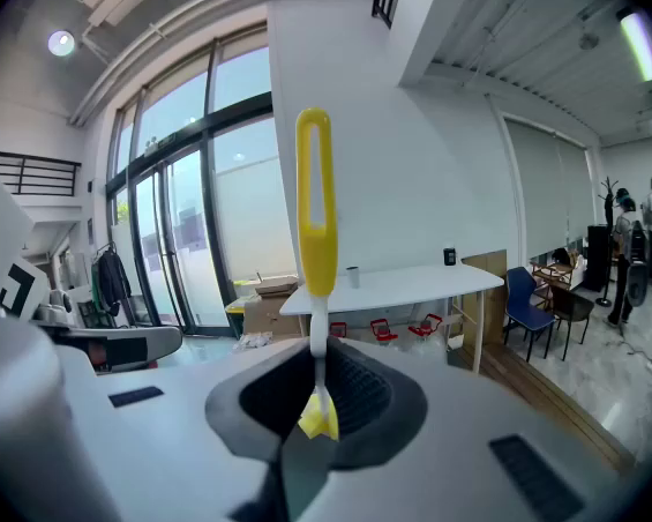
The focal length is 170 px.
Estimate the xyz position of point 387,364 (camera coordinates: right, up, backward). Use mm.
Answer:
(29, -49, -74)

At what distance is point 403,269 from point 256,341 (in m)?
1.091

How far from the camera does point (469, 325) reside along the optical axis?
0.884 meters

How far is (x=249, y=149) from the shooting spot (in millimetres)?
1544

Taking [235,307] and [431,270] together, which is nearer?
[431,270]

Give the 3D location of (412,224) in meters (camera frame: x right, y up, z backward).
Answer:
(0.664, 0.274, -1.241)

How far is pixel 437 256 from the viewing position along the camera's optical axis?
126.1 cm

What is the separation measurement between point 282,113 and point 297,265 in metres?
1.278

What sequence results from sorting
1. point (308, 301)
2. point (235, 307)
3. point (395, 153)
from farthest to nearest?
point (235, 307) → point (395, 153) → point (308, 301)

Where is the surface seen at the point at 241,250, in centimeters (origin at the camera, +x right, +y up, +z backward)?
(-88.9, 11.0, -173.4)

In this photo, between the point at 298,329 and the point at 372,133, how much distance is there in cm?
153.4

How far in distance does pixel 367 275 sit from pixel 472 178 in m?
1.251

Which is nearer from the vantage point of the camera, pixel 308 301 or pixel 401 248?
pixel 308 301

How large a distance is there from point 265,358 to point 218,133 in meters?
2.371

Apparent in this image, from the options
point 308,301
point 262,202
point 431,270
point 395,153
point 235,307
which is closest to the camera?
point 308,301

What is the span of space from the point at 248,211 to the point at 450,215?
1854mm

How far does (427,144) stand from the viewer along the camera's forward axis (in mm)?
1130

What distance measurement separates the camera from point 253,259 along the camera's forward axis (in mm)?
1736

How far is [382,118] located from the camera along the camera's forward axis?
1.116m

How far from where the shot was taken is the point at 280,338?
104.2 cm

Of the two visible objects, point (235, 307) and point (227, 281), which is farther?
point (227, 281)

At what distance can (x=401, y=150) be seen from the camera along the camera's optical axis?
115.7cm

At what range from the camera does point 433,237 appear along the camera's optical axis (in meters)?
1.241
